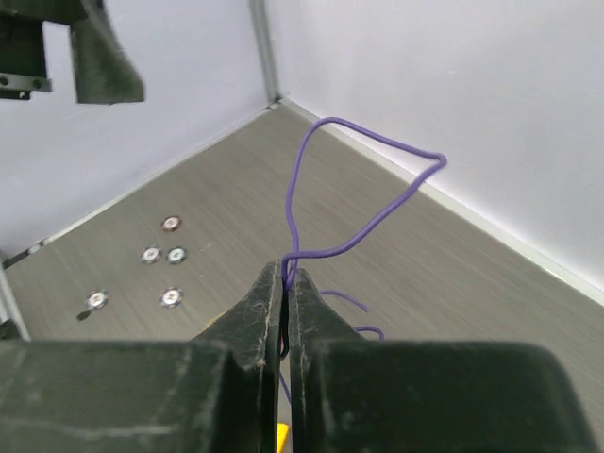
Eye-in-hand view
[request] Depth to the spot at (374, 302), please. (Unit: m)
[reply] 0.66 m
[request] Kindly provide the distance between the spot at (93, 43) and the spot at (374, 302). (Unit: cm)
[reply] 53 cm
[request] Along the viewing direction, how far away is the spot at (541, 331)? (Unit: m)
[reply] 0.60 m
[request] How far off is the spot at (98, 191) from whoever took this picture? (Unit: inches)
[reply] 36 in
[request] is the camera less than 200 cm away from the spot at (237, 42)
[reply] yes
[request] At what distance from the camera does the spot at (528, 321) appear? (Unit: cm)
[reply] 61 cm
